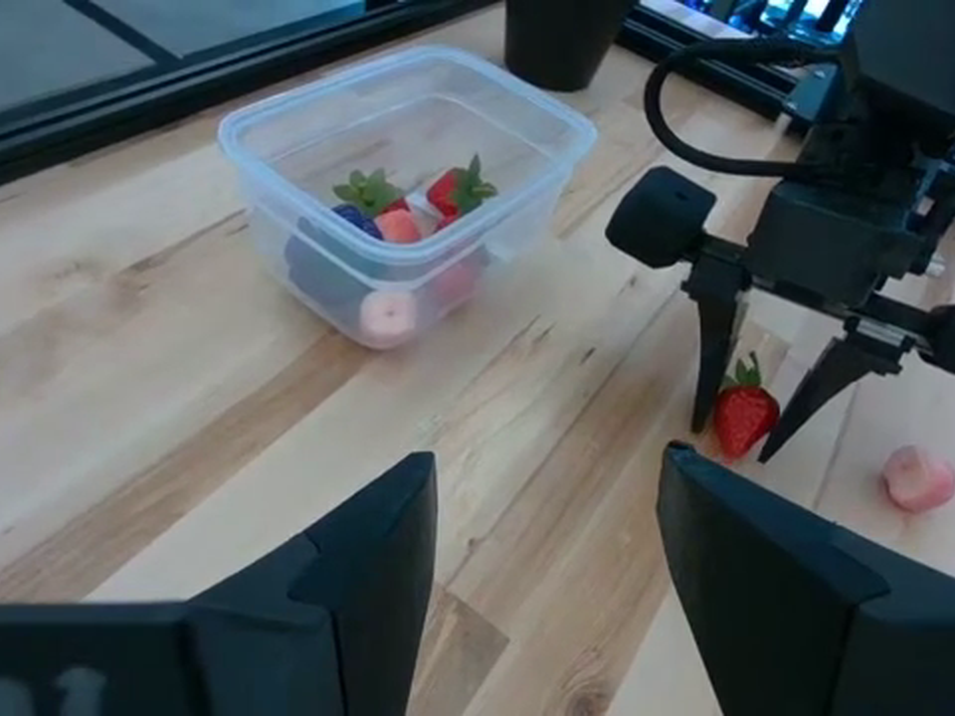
[request] Determine if the end effector, advanced 10 cm along its pointing direction, would still be short of the strawberry at (745,418).
[reply] yes
[request] How far to the left or right of where the gripper is pointing is the strawberry at (745,418)?
[reply] 11.8 cm to the right
